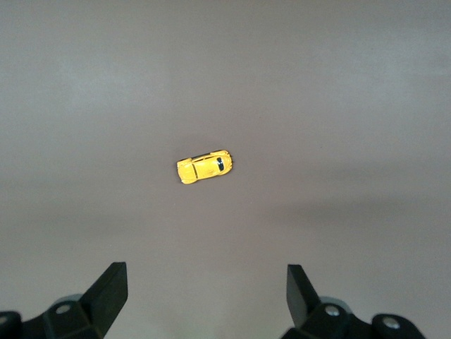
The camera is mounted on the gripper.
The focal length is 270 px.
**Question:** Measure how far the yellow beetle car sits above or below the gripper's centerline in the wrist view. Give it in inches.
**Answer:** 1.2 in up

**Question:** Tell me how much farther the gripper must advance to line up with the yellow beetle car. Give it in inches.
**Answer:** 13.7 in

